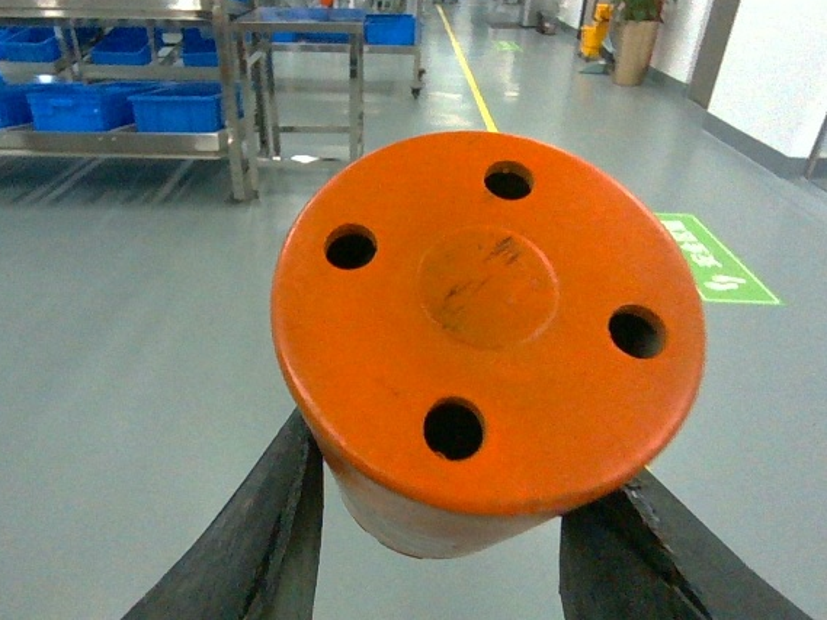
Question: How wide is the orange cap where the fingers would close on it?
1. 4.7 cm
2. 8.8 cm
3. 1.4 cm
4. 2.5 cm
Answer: 1.

